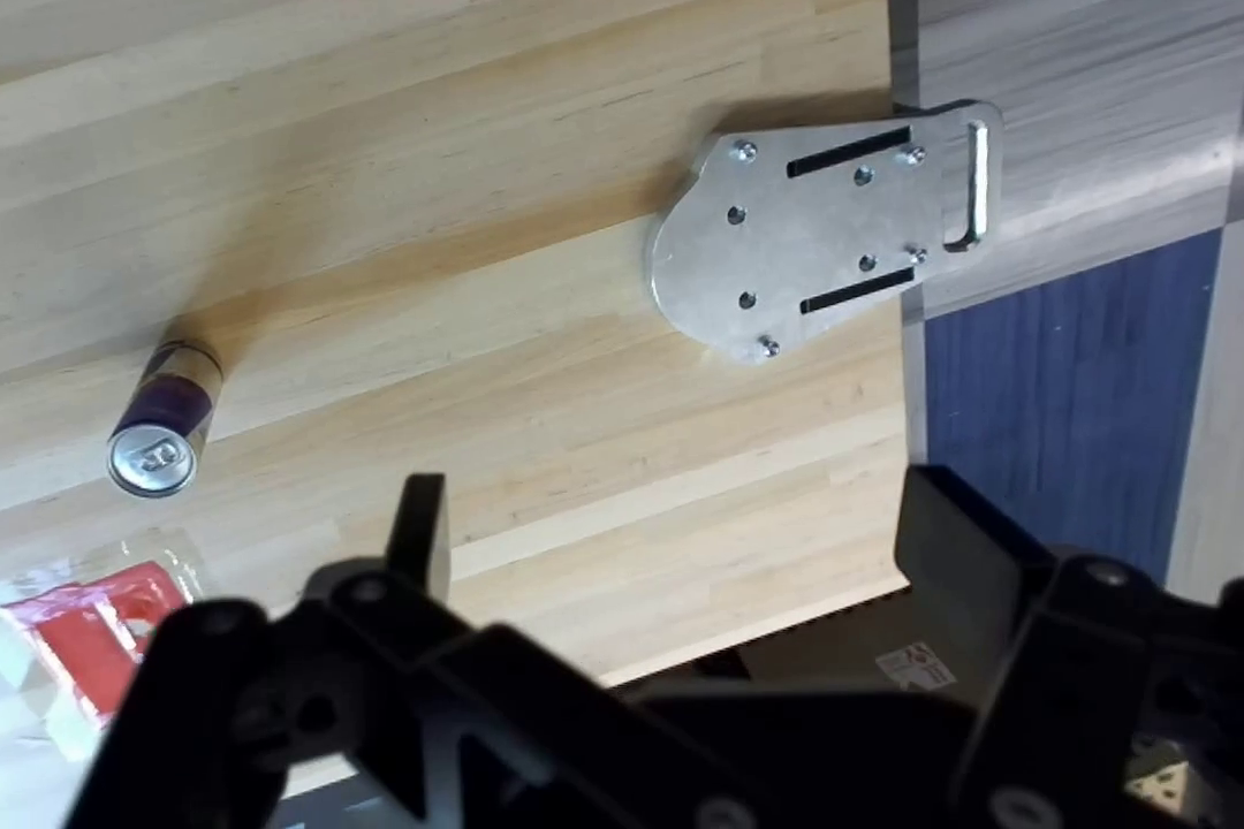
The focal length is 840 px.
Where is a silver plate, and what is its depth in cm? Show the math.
Pixel: (765, 237)
Endpoints: (815, 128), (842, 322)
Apparent span = √((842 − 815)² + (322 − 128)²) = 196 px
Real span ≈ 15.6 cm
Depth = focal length × real span / apparent span = 840 × 15.6 / 196 = 66.9 cm
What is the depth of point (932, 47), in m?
1.354
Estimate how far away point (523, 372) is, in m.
0.667
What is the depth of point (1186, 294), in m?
1.767
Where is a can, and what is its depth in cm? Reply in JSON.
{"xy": [156, 445], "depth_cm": 49.5}
